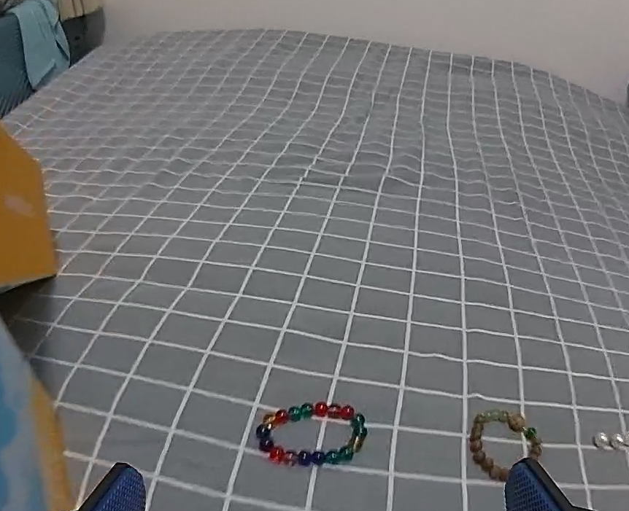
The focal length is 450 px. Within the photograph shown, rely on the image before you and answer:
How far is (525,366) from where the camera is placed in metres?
0.34

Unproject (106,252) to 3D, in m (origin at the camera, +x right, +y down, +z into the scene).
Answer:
(-0.215, -0.011, 0.432)

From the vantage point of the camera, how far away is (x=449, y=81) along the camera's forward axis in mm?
875

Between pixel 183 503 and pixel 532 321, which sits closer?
pixel 183 503

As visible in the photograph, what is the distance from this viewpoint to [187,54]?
3.048 ft

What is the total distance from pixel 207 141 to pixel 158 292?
1.113 ft

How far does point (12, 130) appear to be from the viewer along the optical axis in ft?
2.35

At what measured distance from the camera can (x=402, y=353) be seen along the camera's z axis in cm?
34.2

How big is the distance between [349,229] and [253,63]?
1.892ft

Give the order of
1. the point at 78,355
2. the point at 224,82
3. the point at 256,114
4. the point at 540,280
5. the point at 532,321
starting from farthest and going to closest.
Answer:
the point at 224,82 → the point at 256,114 → the point at 540,280 → the point at 532,321 → the point at 78,355

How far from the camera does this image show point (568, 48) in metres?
0.89

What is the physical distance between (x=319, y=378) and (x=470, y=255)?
23.5 centimetres

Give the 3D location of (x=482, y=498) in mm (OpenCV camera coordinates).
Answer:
(109, 151, 241)

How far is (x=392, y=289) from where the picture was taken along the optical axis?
0.41 m

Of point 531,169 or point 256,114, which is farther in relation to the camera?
point 256,114

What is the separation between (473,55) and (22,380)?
1.09 m

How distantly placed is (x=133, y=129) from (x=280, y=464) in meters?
0.62

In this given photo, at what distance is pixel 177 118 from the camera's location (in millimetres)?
722

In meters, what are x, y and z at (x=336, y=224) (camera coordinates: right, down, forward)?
(0.023, -0.034, 0.488)

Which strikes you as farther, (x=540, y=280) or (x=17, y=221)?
(x=540, y=280)

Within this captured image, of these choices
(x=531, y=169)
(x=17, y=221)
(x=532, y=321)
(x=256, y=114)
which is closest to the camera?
(x=17, y=221)

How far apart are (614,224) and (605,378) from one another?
0.34 m

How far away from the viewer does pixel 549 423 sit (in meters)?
0.29
